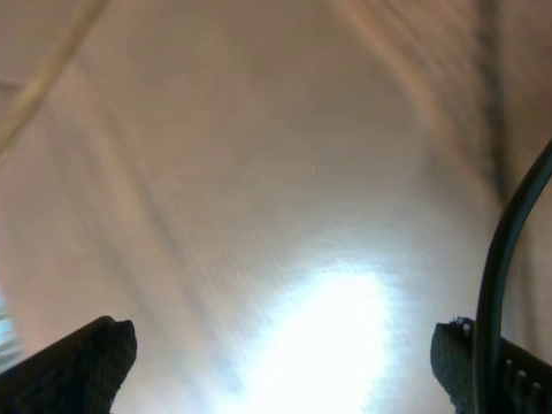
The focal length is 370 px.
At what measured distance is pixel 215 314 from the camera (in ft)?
0.83

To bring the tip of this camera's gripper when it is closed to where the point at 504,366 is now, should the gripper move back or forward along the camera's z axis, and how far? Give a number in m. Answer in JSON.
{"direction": "back", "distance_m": 0.023}

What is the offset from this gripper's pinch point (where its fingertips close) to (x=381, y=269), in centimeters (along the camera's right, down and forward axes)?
(5.5, 0.0, 10.2)

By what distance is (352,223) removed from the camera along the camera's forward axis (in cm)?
20.4

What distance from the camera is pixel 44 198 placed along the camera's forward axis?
34.2 centimetres

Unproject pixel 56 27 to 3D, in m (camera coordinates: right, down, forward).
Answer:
(-0.180, -0.148, 0.310)

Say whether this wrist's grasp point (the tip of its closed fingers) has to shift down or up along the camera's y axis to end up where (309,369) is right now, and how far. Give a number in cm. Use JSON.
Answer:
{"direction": "down", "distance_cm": 6.3}

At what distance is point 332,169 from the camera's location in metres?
0.21

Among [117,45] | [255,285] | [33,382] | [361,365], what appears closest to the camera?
[33,382]

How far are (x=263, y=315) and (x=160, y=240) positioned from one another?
96mm

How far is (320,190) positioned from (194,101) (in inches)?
4.27

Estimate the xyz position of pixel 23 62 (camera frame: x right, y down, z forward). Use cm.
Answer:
(-21.7, -12.4, 32.3)

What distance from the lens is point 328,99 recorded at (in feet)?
0.68

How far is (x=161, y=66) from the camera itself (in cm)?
26.6

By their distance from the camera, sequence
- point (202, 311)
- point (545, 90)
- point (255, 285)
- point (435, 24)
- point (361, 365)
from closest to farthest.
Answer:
point (545, 90) < point (435, 24) < point (361, 365) < point (255, 285) < point (202, 311)

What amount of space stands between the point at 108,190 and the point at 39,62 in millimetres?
140

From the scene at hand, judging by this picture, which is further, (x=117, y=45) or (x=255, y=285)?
(x=117, y=45)

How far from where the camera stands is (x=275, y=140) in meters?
0.23

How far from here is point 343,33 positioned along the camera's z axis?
0.662 ft

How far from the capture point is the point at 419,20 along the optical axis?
0.18 m

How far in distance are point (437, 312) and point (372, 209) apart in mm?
61

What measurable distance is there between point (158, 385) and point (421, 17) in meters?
0.30

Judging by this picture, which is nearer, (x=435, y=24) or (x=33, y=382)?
(x=33, y=382)

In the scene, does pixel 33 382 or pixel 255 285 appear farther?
pixel 255 285

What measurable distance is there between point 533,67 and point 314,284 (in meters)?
0.15

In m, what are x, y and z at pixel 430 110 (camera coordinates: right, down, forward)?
(0.077, -0.047, 0.182)

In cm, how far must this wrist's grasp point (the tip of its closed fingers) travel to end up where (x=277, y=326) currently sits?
14.0
